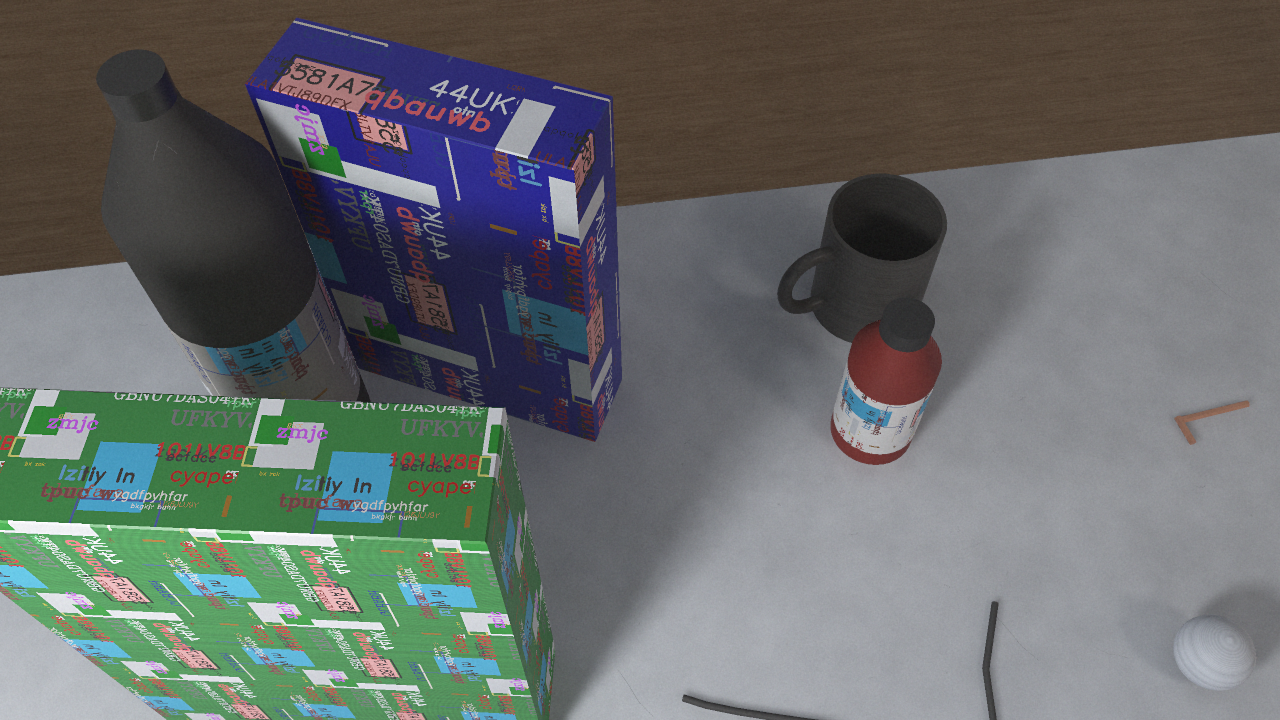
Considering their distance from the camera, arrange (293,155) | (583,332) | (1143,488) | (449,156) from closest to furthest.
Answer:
1. (449,156)
2. (293,155)
3. (583,332)
4. (1143,488)

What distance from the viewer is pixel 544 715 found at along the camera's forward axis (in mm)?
622

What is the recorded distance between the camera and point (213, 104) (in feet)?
6.845

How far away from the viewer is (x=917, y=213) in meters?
0.766

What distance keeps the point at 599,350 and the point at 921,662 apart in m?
0.269

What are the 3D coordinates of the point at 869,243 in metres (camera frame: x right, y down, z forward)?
(0.167, -0.085, 0.813)

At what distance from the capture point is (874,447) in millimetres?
719

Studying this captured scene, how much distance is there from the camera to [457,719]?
0.598 m

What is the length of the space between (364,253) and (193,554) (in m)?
0.268

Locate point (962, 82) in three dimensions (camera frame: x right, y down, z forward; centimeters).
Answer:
(61.0, -52.5, 211.0)

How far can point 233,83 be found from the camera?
211.7 centimetres

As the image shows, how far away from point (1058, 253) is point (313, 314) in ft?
1.775

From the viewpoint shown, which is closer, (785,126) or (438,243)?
(438,243)

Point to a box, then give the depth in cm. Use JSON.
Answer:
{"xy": [454, 219], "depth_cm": 59.3}

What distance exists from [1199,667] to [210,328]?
579mm

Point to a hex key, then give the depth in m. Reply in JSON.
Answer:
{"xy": [1205, 414], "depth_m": 0.754}

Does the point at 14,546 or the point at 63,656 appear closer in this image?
the point at 14,546

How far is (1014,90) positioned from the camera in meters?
2.097

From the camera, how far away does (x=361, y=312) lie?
71.3 cm
